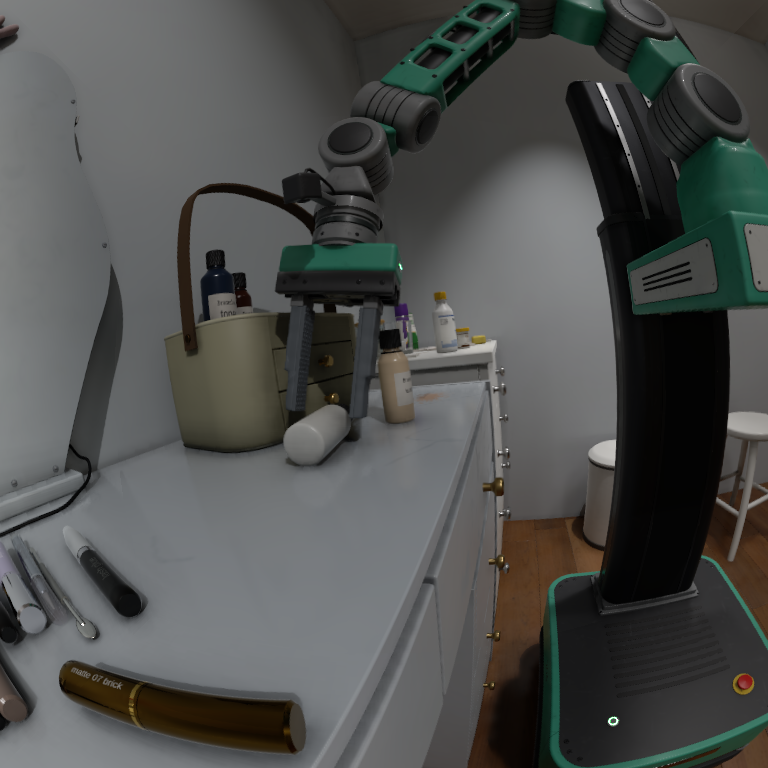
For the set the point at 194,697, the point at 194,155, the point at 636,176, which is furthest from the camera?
the point at 194,155

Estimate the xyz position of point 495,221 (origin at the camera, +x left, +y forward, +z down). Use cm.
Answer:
(-44.6, 121.8, -65.0)

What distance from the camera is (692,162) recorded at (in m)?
0.228

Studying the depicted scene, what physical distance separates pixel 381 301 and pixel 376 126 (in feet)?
0.608

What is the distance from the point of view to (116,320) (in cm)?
33.5

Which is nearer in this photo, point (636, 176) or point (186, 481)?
point (186, 481)

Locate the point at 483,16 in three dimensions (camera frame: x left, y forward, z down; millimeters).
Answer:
(-123, 234, -454)

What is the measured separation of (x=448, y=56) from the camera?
0.856ft

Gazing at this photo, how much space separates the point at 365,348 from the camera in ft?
0.962

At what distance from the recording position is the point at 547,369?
1245mm

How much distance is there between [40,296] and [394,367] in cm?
38.5

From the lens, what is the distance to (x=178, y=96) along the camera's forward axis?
14.66 inches

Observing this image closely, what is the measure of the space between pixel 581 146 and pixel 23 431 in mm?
1767

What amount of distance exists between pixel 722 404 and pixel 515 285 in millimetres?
955

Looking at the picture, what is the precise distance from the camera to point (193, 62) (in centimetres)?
37.8

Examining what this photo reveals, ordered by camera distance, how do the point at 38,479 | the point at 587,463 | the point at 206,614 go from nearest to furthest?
the point at 206,614, the point at 38,479, the point at 587,463

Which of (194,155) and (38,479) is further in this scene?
(194,155)

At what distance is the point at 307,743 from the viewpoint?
0.156ft

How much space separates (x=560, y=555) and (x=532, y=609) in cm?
30.7

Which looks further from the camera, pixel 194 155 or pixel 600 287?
pixel 600 287

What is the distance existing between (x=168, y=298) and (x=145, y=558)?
403 mm

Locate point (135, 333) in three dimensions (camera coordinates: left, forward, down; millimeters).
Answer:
(325, 363, -66)

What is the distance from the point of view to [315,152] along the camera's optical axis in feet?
2.761
